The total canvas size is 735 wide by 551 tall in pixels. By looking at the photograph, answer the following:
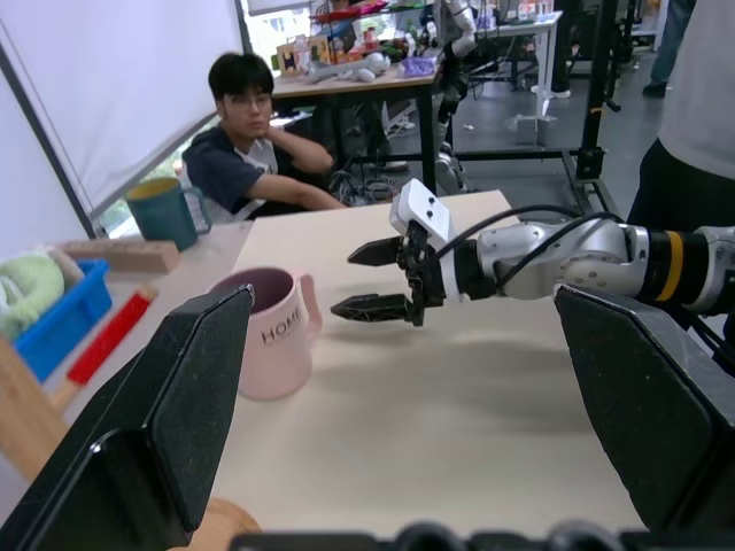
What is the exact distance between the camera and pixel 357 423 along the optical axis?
0.376 m

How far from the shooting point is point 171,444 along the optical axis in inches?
2.51

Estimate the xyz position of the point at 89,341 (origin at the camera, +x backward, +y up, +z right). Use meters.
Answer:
(-0.614, -0.088, -0.383)

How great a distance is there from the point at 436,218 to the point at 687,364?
339 millimetres

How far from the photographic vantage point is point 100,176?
0.992 metres

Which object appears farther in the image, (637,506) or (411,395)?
(411,395)

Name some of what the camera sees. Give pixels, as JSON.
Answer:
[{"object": "seated person", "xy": [250, 145]}]

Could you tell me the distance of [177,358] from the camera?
69 mm

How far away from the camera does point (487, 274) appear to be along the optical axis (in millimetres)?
396

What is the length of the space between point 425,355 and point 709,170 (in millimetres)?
510

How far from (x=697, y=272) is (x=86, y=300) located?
71.3cm

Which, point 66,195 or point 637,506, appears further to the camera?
point 66,195

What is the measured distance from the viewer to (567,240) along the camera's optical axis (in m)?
0.367

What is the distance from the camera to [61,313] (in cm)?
57.9

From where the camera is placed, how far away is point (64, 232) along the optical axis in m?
0.901

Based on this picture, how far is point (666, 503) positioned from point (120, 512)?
7.9cm

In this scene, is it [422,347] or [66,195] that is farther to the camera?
[66,195]

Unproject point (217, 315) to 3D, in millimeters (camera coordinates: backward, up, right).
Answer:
(-83, -7, -28)
